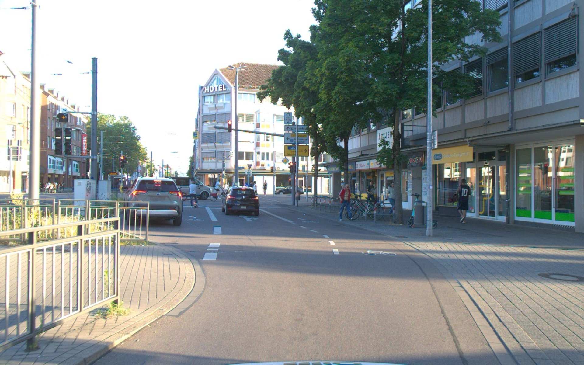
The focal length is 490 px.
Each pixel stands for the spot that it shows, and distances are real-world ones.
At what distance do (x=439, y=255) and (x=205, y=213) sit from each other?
639 inches

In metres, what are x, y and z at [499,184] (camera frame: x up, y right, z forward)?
(-0.21, 9.56, 23.13)

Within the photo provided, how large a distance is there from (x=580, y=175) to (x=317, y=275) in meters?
11.9

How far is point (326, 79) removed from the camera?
58.5ft

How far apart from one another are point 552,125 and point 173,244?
11344 millimetres

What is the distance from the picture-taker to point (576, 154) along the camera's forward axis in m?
16.1

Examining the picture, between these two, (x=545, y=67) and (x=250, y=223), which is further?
(x=250, y=223)

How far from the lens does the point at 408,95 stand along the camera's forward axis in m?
17.1

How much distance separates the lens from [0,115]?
7276cm

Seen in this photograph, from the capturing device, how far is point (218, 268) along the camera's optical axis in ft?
27.8

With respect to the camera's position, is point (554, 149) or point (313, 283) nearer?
point (313, 283)

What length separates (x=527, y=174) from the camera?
762 inches

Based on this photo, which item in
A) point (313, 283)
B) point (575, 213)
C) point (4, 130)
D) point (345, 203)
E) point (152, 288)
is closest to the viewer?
point (152, 288)

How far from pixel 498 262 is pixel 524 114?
10770 millimetres

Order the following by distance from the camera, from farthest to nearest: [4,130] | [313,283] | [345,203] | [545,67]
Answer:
[4,130]
[345,203]
[545,67]
[313,283]

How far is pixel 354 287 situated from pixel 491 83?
55.2ft

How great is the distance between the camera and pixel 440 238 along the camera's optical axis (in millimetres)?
14492

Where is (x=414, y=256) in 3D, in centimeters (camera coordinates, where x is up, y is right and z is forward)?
(-156, 249, 1044)

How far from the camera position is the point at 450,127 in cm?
2412

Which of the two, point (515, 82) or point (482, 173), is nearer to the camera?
point (515, 82)

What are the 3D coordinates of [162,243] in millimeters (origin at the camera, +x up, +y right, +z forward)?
(-1494, -3313, 12127)

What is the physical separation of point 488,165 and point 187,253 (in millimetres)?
15276

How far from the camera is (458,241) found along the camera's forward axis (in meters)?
13.6
